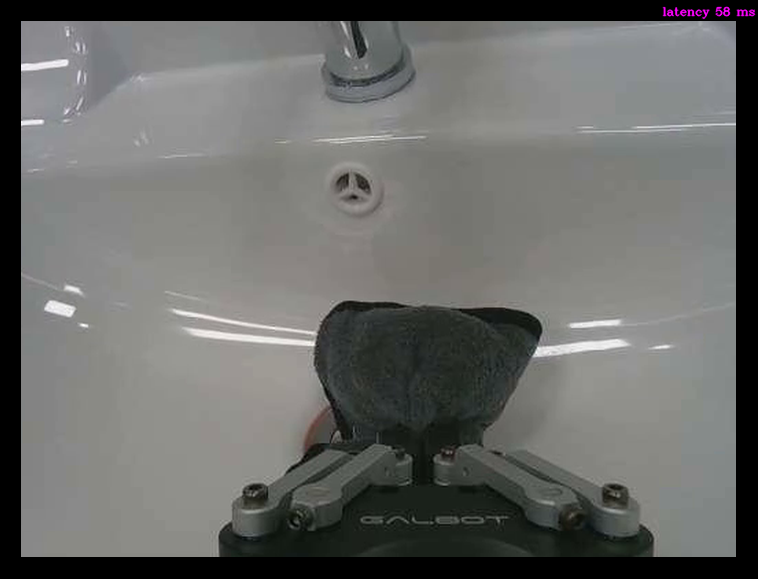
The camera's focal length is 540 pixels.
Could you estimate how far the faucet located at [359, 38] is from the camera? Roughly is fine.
0.26 meters
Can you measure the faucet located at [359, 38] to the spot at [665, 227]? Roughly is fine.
0.17 meters
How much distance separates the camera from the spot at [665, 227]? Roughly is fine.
0.25 meters
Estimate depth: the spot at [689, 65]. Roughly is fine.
0.25 meters
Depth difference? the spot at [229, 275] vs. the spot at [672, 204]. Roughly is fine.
0.07 meters
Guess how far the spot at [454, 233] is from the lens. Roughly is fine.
0.27 meters
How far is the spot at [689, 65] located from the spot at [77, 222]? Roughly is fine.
0.31 meters
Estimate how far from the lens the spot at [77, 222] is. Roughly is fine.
0.29 meters
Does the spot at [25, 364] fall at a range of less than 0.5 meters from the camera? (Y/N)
Y
